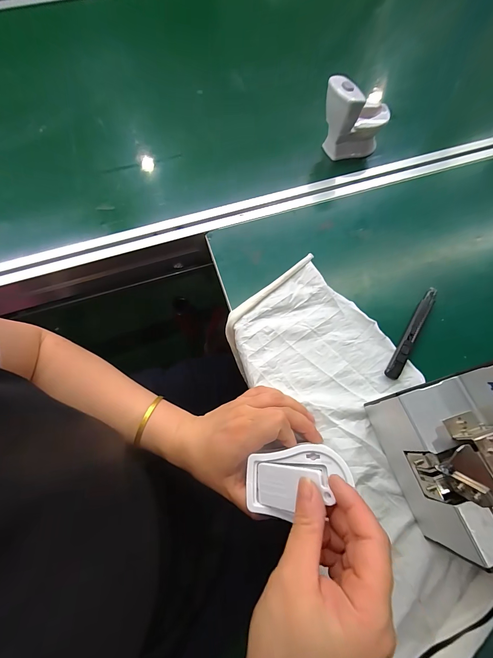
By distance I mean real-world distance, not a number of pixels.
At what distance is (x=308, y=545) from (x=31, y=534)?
160mm

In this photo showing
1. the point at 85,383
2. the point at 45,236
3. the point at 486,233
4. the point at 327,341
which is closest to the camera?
the point at 85,383

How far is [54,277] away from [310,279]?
34.9 centimetres

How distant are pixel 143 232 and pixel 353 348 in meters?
0.332

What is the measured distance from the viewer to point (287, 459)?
0.245 meters

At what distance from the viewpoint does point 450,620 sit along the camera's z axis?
0.234 metres

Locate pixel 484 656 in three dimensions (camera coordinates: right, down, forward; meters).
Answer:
(0.210, 0.288, 0.244)

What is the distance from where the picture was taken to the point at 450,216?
132.1 centimetres

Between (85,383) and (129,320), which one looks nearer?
(85,383)

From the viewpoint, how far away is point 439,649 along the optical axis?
22.3 centimetres

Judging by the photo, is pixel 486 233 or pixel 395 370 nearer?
pixel 395 370

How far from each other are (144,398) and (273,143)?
823mm

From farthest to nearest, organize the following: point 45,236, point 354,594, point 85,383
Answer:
point 45,236, point 85,383, point 354,594

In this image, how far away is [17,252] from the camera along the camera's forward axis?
1.278 ft

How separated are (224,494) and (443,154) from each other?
59.6 cm

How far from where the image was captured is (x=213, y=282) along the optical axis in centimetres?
89.0

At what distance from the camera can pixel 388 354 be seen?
33.1cm

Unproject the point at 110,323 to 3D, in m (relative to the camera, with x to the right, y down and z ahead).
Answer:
(-0.465, -0.020, 0.946)

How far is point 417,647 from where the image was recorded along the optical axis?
0.748 ft

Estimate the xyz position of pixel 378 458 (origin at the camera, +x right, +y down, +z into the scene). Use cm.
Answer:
(13.6, 13.3, 28.6)

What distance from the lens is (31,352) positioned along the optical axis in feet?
0.978

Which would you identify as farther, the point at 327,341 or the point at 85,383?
the point at 327,341

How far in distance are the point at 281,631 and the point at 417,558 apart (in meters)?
0.173
